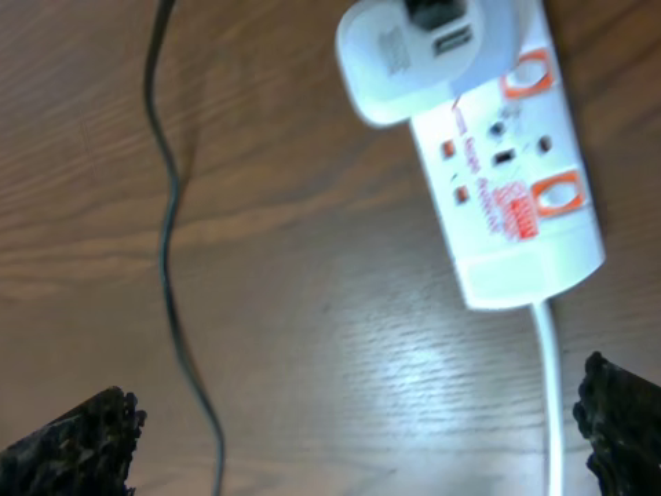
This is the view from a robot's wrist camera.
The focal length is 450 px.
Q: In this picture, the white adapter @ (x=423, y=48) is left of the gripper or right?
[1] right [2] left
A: [1]
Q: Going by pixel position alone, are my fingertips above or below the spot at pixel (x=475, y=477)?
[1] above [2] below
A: [1]
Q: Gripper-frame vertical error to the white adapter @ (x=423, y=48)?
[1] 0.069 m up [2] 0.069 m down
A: [1]
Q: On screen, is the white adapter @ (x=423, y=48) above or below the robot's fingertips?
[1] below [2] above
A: [2]
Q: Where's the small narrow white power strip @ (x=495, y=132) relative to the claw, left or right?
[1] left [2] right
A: [2]
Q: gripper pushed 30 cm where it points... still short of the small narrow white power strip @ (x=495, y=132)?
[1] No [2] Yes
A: [1]
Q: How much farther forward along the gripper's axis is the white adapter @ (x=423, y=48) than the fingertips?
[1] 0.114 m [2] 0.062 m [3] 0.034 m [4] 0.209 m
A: [1]
